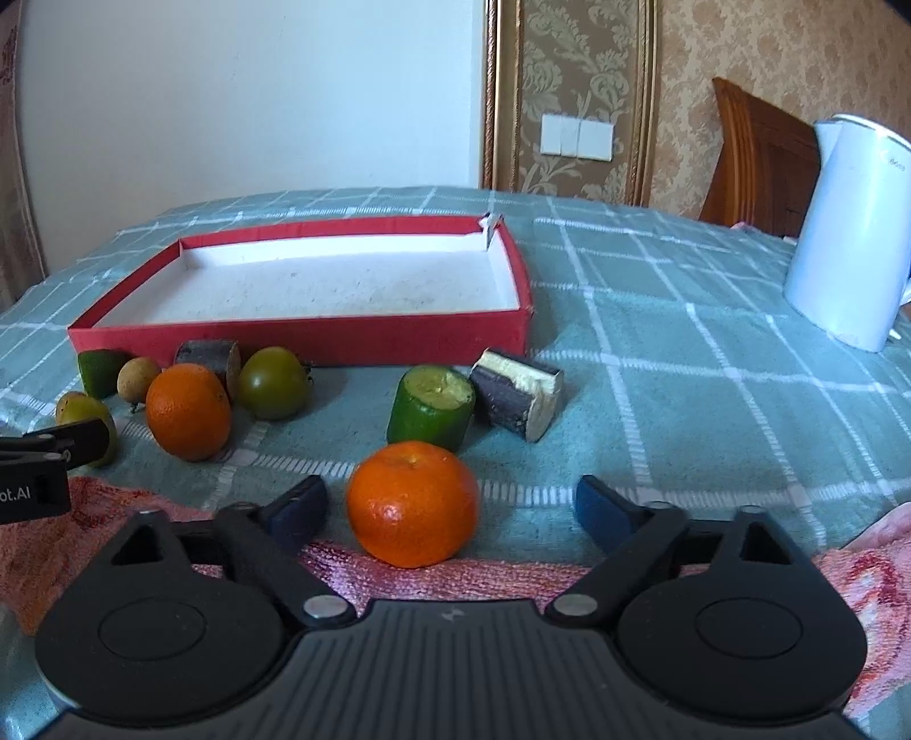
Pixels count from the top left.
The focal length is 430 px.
**Question:** After swapping the positions of the green round fruit at pixel (273, 383) and the small orange at pixel (413, 497) in an editor, which side of the small orange at pixel (413, 497) is the green round fruit at pixel (273, 383) on, left or right?
**Answer:** right

**Question:** Turn the picture upside down. Is the small orange at pixel (413, 497) now to the left or right of the green round fruit at pixel (273, 383)?
**Answer:** left

**Question:** Suppose both were swapped for identical balls at the same spots. Which ball would appear tinier, the green round fruit at pixel (273, 383) or the small orange at pixel (413, 497)?
**Answer:** the green round fruit

**Question:** If a printer prints this photo starting from its bottom edge, which of the green round fruit at pixel (273, 383) or the small orange at pixel (413, 497) gets printed first?
**Answer:** the small orange

**Question:** Would the green round fruit at pixel (273, 383) have a bigger row number than the small orange at pixel (413, 497) in an image array where row 0 is the top?
**Answer:** no

